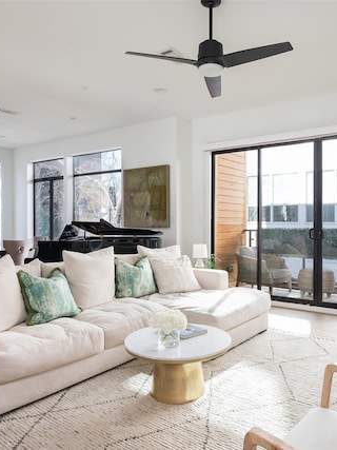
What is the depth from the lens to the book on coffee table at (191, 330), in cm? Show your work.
Edges: (179, 336), (206, 329)
Actual size parallel to the image plane: about 20.8 cm
Size in pixels = sqrt((206 - 179)^2 + (336 - 329)^2) = 28 px
Focal length: about 370 px
Distance = focal length * actual size / size in pixels = 370 * 20.8 / 28 = 274.9 cm
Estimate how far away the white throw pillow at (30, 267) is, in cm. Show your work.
Edges: (16, 268), (41, 268)
Actual size parallel to the image plane: about 22.2 cm
Size in pixels = 41 - 16 = 25 px
Distance = focal length * actual size / size in pixels = 370 * 22.2 / 25 = 328.6 cm
